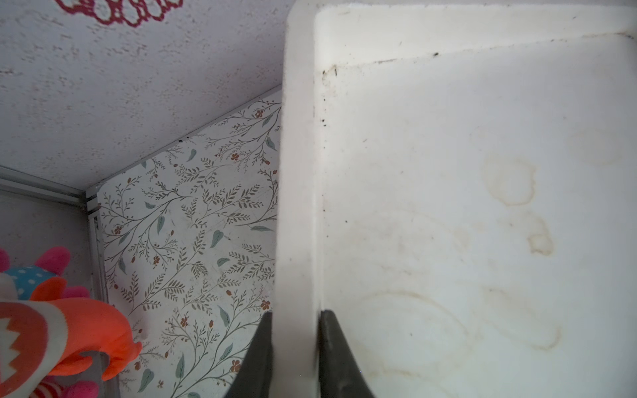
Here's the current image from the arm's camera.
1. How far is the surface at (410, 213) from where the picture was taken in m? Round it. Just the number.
0.10
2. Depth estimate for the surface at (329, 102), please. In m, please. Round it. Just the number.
0.13
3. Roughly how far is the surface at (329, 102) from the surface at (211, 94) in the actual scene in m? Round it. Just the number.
0.38
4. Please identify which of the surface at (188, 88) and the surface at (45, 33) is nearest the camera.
surface at (45, 33)
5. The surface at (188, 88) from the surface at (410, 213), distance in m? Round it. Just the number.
0.43
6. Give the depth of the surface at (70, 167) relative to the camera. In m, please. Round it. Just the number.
0.43
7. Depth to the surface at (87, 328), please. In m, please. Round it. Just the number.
0.28
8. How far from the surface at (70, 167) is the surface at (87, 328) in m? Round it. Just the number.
0.32
